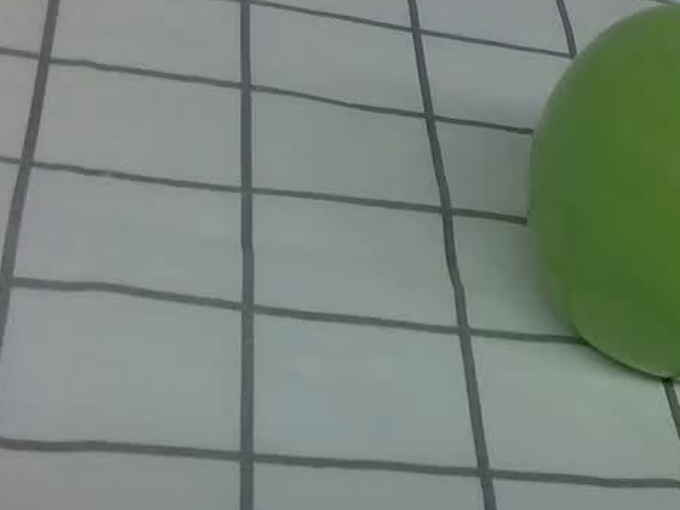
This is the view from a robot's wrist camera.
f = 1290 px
Question: Which is more close to camera, pixel x=459, y=180 or pixel x=635, y=463? Return JSON.
Answer: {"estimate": "pixel x=635, y=463"}

Question: Quick one: depth of pixel x=562, y=253? In millimetres, please. Return JSON.
Answer: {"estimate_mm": 266}

Question: What's the camera's distance to pixel x=97, y=395? In millimetres, please. Return JSON.
Answer: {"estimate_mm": 249}

Question: What distance separates pixel x=207, y=465 from the camera? In millimetres, please. Return JSON.
Answer: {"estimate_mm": 241}

Question: Determine the distance from pixel x=459, y=180 to pixel x=635, y=463. In millimetres, please. Return JSON.
Answer: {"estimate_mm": 91}

